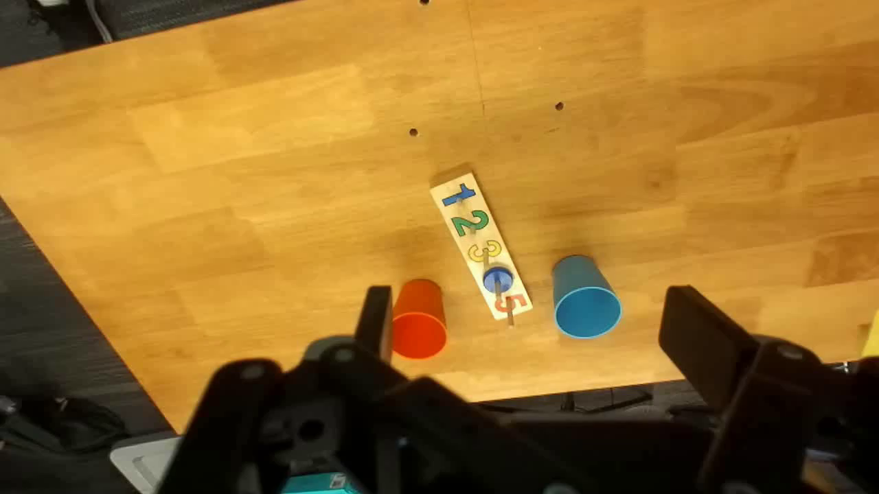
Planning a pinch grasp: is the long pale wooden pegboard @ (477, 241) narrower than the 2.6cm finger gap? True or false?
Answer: false
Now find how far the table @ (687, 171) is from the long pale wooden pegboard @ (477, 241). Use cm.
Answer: 24.9
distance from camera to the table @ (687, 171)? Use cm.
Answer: 56.6
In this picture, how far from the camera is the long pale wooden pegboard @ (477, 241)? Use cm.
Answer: 61.2
